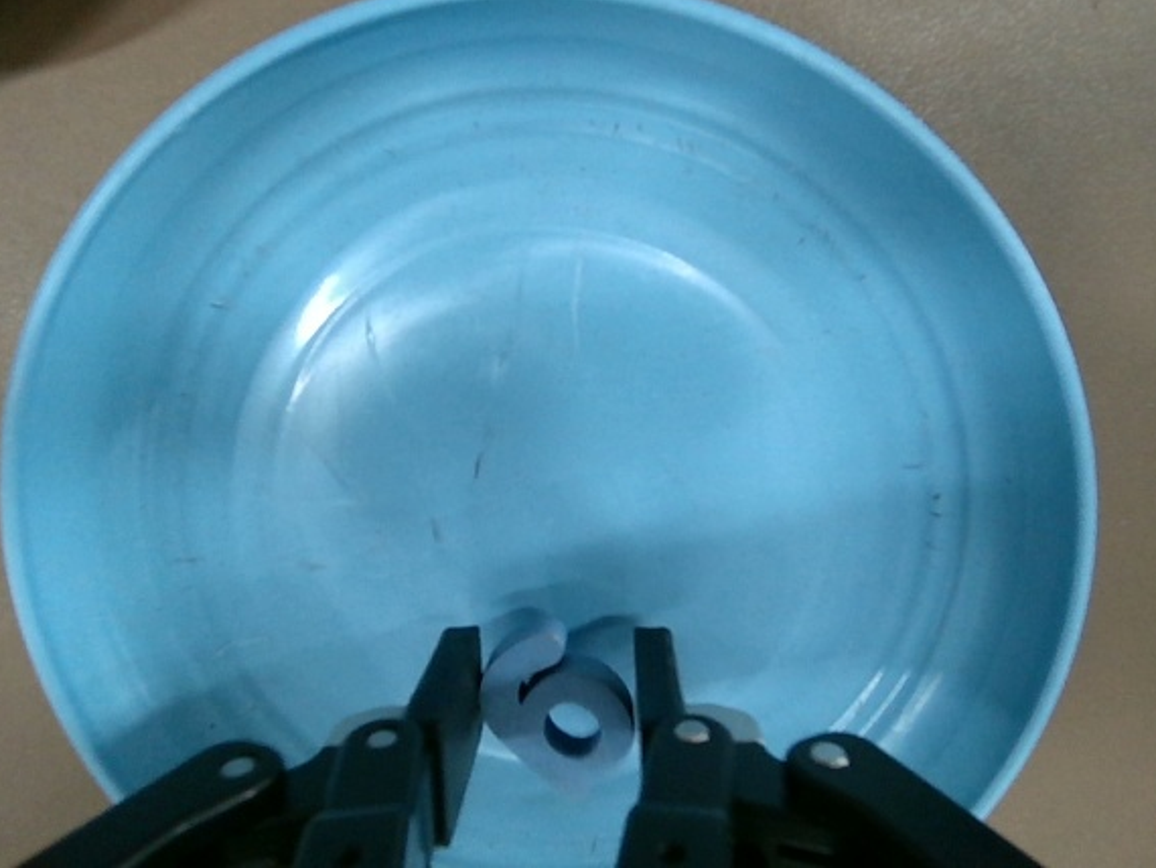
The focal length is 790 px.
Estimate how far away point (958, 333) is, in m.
0.145
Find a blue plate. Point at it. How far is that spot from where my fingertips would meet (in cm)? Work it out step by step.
Where the fingertips would meet: at (555, 670), depth ≈ 16.4 cm
Blue plate: at (558, 295), depth ≈ 15.4 cm
Forward = object depth − fingertip depth = 15.4 − 16.4 = -1.0 cm
Right of the fingertips ≈ 0.1 cm
Down from the fingertips ≈ -7.7 cm
Straight-line distance = √(forward² + right² + down²) = √((-1.0)² + 0.1² + (-7.7)²) = 7.8 cm
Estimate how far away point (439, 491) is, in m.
0.162
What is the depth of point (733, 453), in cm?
15.9
